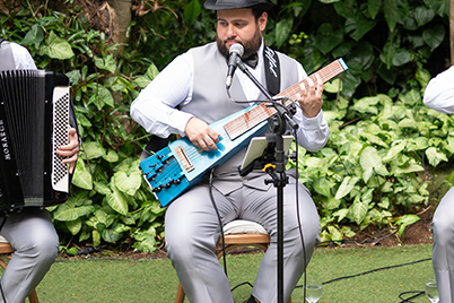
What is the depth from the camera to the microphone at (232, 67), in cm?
365.4
